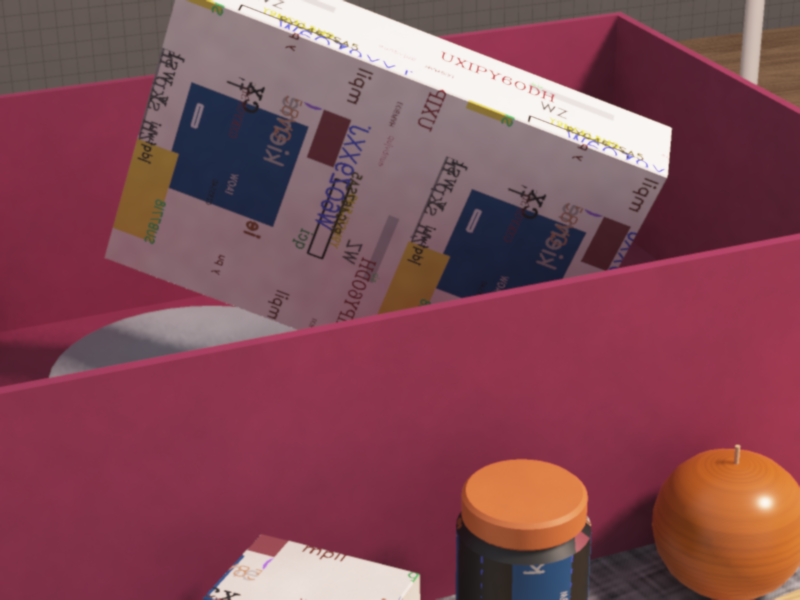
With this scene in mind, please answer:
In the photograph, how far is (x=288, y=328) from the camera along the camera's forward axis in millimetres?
1107

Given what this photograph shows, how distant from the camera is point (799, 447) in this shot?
927 millimetres

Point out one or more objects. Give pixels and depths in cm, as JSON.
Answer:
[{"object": "jar", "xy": [523, 534], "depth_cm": 75.8}]

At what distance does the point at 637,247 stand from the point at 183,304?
34.6 cm

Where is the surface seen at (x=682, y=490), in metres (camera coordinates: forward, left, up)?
(0.846, -0.144, -0.097)

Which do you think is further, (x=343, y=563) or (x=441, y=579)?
(x=441, y=579)

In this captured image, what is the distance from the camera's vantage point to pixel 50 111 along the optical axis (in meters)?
1.094

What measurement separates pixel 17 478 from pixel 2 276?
406mm

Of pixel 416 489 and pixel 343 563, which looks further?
pixel 416 489

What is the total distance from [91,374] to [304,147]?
0.244 meters

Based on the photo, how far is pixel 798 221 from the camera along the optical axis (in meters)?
1.057

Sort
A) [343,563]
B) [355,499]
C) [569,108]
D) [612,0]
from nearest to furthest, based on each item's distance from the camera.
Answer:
[343,563] < [355,499] < [569,108] < [612,0]

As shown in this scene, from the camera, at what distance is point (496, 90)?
3.005 feet

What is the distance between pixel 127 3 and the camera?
3.887 meters

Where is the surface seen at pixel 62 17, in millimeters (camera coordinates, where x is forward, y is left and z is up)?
(3848, 782, 654)

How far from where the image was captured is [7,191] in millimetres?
1105

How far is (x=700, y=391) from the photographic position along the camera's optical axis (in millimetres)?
882

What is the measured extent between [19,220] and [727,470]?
522 mm
